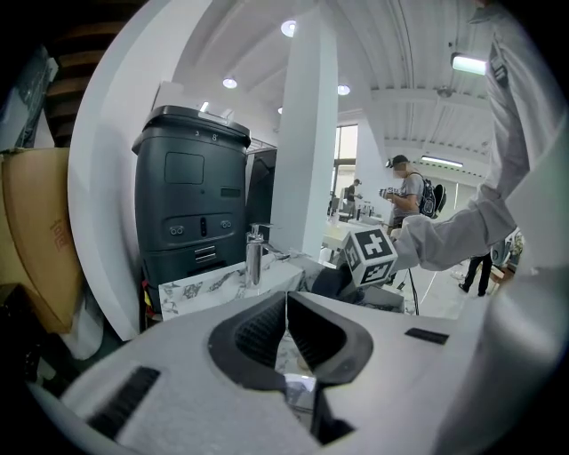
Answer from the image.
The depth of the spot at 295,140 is 57.1 centimeters.
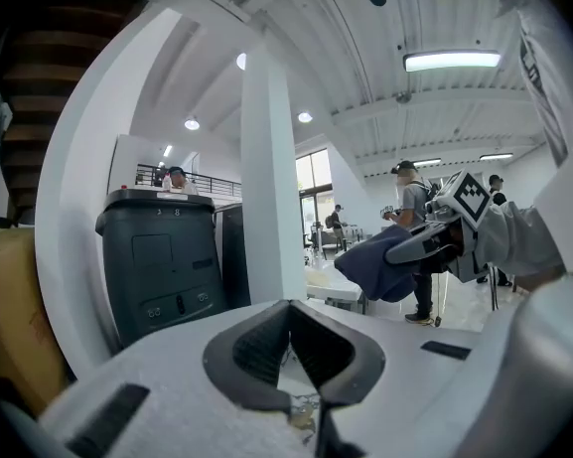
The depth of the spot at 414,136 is 222.9 centimeters.
